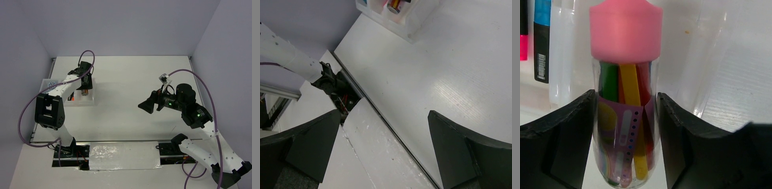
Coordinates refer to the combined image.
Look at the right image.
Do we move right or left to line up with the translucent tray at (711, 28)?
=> right
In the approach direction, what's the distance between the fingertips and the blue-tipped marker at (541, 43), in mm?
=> 82 mm
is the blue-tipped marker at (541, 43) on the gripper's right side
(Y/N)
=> N
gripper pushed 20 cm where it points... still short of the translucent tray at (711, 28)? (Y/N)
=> N
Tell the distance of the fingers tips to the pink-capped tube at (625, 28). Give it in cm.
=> 5.8 cm
